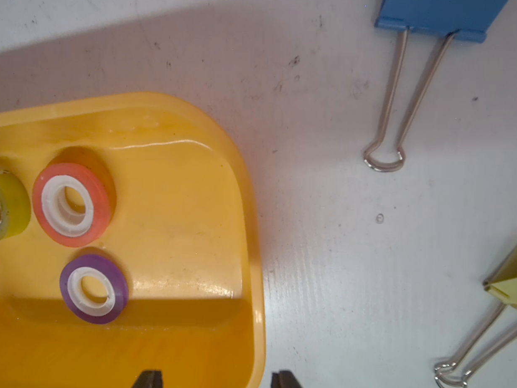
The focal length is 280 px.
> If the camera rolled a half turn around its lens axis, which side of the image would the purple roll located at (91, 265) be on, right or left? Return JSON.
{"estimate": "right"}
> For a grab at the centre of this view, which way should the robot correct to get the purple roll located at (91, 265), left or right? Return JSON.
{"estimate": "left"}
